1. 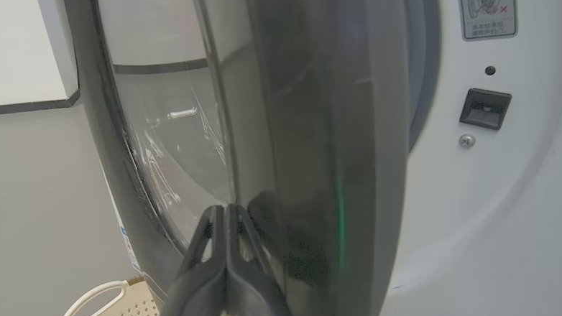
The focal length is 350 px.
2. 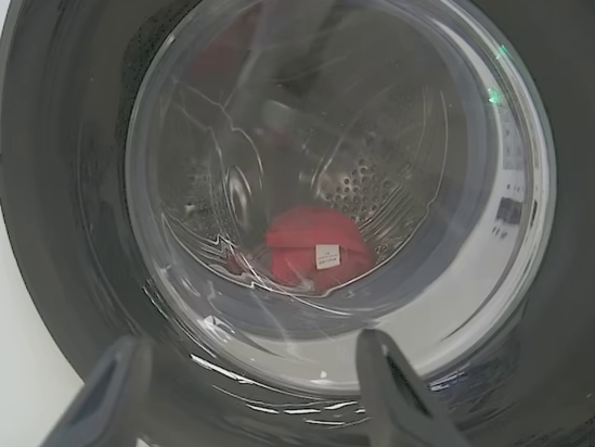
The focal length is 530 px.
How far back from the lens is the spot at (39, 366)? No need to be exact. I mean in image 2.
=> It's about 44cm away.
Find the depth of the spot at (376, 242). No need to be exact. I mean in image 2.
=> Roughly 51cm.
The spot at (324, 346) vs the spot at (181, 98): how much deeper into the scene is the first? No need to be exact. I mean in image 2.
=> By about 6cm.
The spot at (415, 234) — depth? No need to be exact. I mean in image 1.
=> 26cm from the camera.
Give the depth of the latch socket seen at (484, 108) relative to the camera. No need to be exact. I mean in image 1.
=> Depth: 20cm.
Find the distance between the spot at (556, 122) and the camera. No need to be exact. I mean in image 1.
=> About 18cm from the camera.
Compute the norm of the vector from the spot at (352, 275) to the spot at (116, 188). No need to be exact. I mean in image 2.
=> Best guess: 24cm.
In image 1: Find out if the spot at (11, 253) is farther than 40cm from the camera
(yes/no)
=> yes
